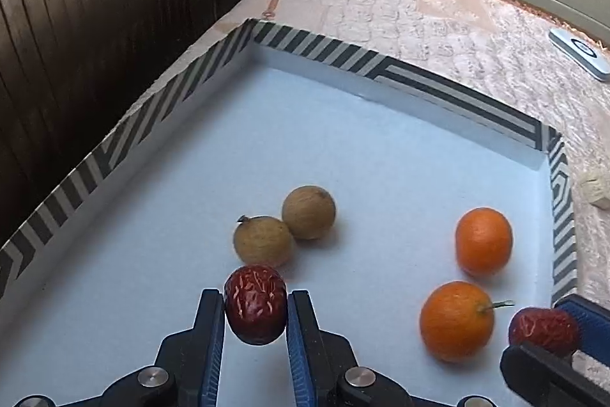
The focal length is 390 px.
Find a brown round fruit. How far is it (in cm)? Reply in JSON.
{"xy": [308, 209], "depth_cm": 16.8}
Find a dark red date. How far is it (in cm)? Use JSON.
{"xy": [255, 290], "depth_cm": 11.7}
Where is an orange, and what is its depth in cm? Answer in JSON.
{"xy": [482, 229], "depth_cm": 15.1}
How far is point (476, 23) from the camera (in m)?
0.357
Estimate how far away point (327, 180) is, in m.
0.203
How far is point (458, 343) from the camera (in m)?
0.128
